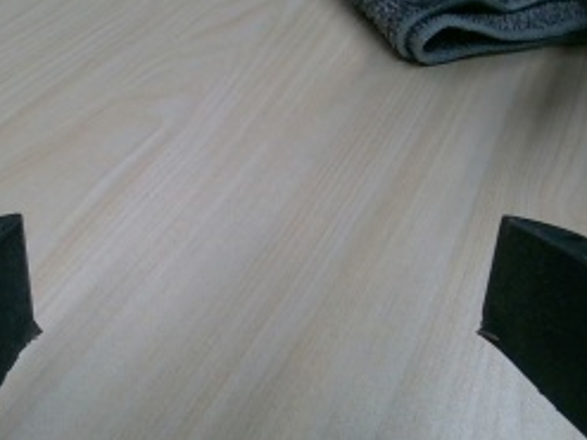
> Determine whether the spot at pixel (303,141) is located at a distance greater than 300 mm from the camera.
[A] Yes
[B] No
B
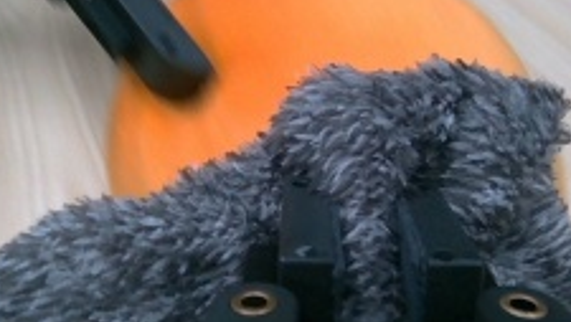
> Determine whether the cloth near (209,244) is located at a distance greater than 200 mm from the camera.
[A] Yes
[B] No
B
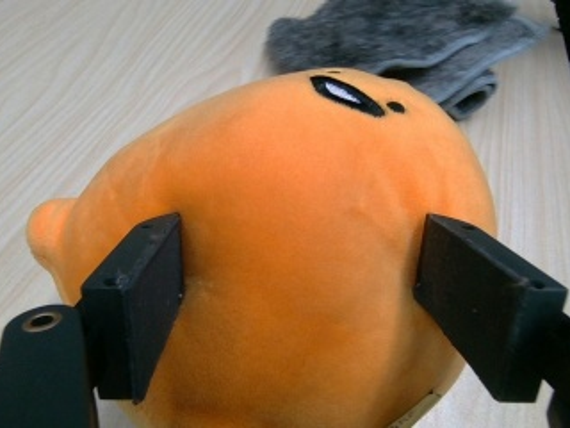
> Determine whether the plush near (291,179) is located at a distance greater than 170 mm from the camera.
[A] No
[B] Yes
A
